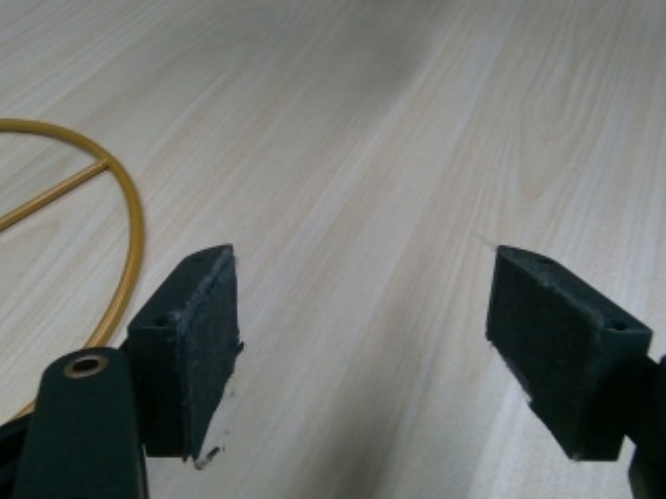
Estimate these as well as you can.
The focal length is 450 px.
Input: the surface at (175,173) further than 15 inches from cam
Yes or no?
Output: no
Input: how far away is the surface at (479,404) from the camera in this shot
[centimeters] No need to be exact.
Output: 14 centimeters
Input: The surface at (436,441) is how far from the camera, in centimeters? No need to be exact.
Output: 14 centimeters
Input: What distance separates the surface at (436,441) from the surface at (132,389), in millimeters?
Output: 105 millimeters
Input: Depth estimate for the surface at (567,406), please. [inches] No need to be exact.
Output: 3 inches
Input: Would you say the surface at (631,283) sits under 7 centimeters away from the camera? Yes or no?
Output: no
